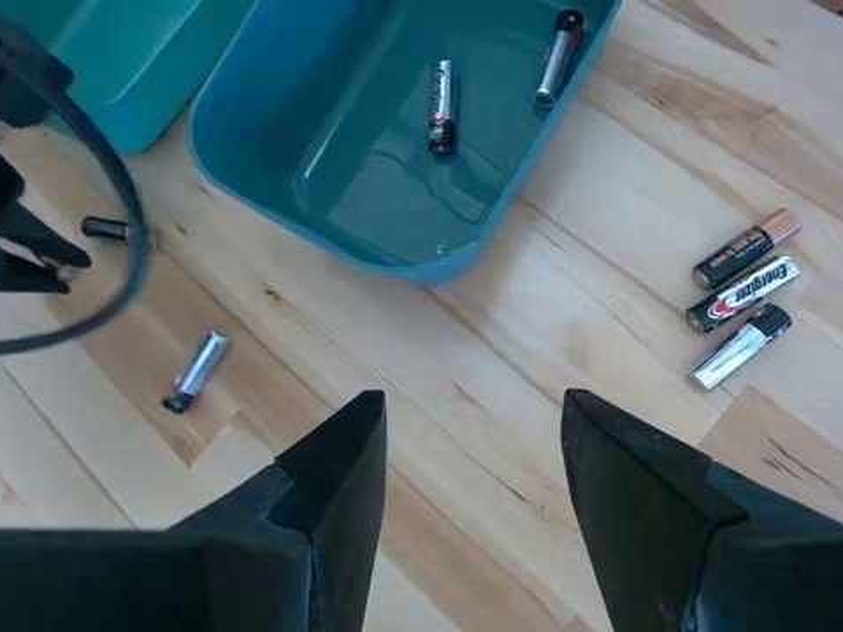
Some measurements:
- With left and right reversed by mistake, which of the silver-and-black battery @ (192, 378) or the copper-topped battery @ (757, 239) would be picked as 'the one on the left'?
- the copper-topped battery
- Which side should I shove the copper-topped battery @ (757, 239) from, left or right, so it slides out of the frame across the closer side edge?
- left
- Turn the image a quarter turn anticlockwise: which of the silver-and-black battery @ (192, 378) or the copper-topped battery @ (757, 239) is then nearer the left-hand edge?
- the copper-topped battery
